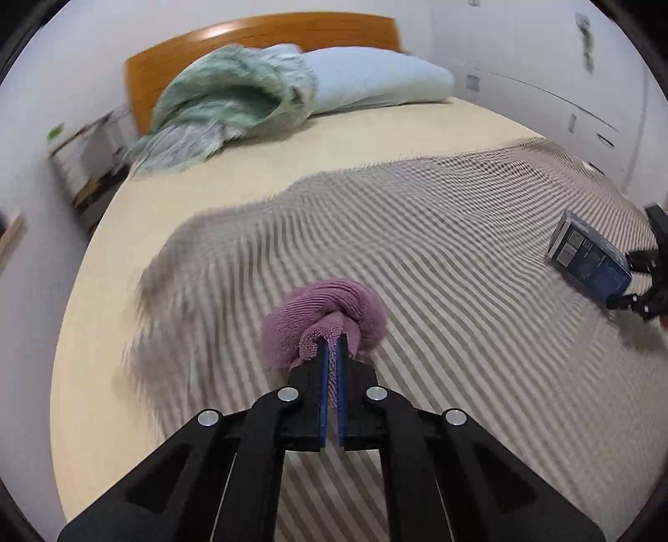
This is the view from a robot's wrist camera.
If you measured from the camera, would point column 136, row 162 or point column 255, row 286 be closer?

point column 255, row 286

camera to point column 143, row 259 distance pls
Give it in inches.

around 14.6 inches

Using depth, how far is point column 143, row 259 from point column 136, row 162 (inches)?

around 22.1 inches

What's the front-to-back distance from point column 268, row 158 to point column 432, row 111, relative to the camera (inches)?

around 12.1 inches

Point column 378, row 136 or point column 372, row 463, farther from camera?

point column 378, row 136

